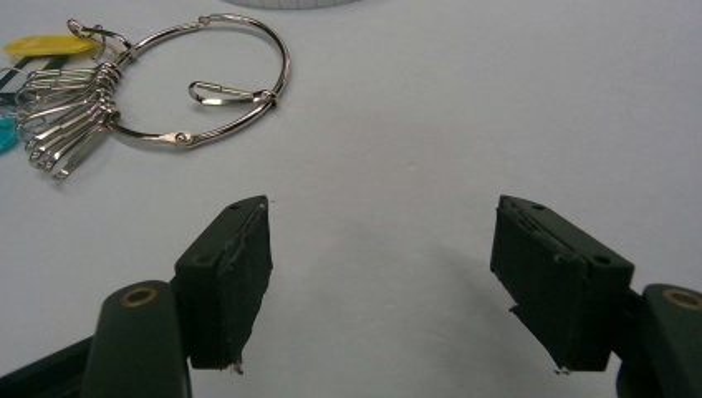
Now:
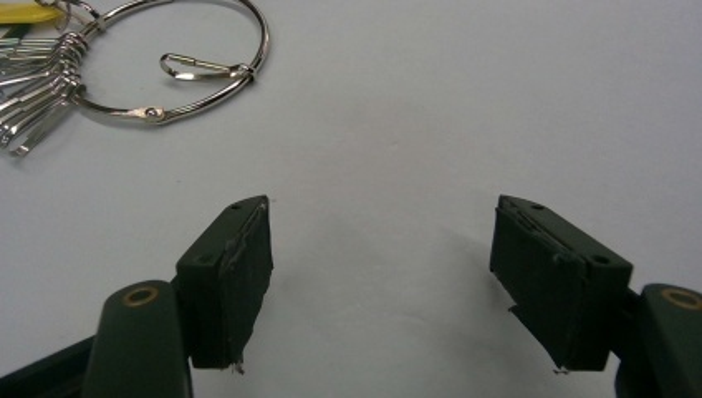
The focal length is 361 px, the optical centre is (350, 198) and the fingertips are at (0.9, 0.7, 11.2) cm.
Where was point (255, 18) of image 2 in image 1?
[276, 44]
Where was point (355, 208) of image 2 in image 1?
[368, 222]
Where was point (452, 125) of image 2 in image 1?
[464, 140]
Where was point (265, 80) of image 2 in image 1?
[287, 104]
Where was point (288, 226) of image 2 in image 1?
[298, 239]
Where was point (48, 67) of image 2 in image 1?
[86, 95]
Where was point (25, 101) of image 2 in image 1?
[66, 128]
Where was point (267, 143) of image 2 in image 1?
[289, 165]
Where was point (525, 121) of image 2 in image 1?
[535, 134]
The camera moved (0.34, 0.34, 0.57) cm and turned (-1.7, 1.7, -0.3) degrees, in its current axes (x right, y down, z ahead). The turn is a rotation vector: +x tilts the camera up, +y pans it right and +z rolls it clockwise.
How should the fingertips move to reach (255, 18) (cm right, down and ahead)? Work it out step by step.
In image 1: (276, 44)
Lens distortion: small
Corrected for the turn = (276, 44) rotated by (1.7, -1.7, 0.3) degrees = (265, 30)
Parallax in y = 30 - 18 = 12 px
Pixels from centre = 30 - 198 = -168 px
Depth = (focal length · move down - pixels from centre · move ahead) / parallax = (361 · 0.34 - (-168) · 0.57) / 12 = (122.74 - (-95.76)) / 12 = 218.5 / 12 = 18.2 cm
Right of the camera = (x - centre x) · depth / focal length = (255 - 350) · 18.2 / 361 = -4.8 cm
Down from the camera = (y - centre y) · depth / focal length = (18 - 198) · 18.2 / 361 = -9.1 cm
Offset = (right, down, depth) - fingertips = (-4.8, -9.1, 18.2) - (0.9, 0.7, 11.2) = (-5.7, -9.8, 7.0) cm
Between the fingers? no
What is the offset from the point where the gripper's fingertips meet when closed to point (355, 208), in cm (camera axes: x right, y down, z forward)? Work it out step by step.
In image 1: (368, 222)
Lens distortion: small
Corrected for the turn = (368, 222) rotated by (1.7, -1.7, 0.3) degrees = (357, 211)
Parallax in y = 211 - 208 = 3 px, too small to triangulate
Depth ≈ 12.4 cm
Right of the camera = (x - centre x) · depth / focal length = (355 - 350) · 12.4 / 361 = 0.2 cm
Down from the camera = (y - centre y) · depth / focal length = (208 - 198) · 12.4 / 361 = 0.3 cm
Offset = (right, down, depth) - fingertips = (0.2, 0.3, 12.4) - (0.9, 0.7, 11.2) = (-0.7, -0.4, 1.2) cm
Between the fingers? maybe
